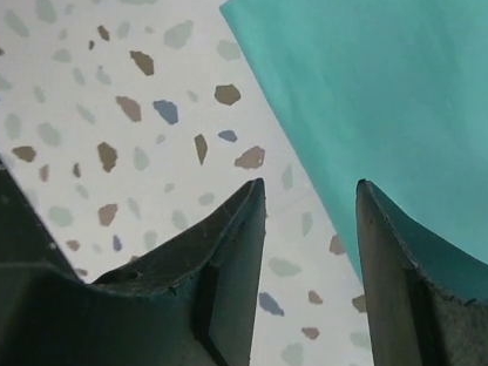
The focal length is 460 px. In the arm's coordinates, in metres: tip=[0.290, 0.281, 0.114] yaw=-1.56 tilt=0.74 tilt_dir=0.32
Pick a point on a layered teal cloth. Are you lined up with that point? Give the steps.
Layered teal cloth: pixel (466, 52)
Spot straight below the gripper: (357, 142)
Gap right in the image ≈ 0.049 m
Gap up in the image ≈ 0.044 m
Image right, in the arm's axes = (cos(yaw), sin(yaw)) = (cos(-1.56), sin(-1.56)) = (0.011, -1.000)
Image up, in the arm's axes = (-sin(yaw), cos(yaw)) = (1.000, 0.011)
Move = gap right * image right + gap up * image up = 0.049 * (0.011, -1.000) + 0.044 * (1.000, 0.011) = (0.045, -0.049) m
Target = tip + move = (0.290, 0.281) + (0.045, -0.049) = (0.335, 0.232) m
Distance to move = sqrt(0.045^2 + (-0.049)^2) = 0.067 m
Lined up (within 0.02 m)? 0.067 >= 0.02, so no
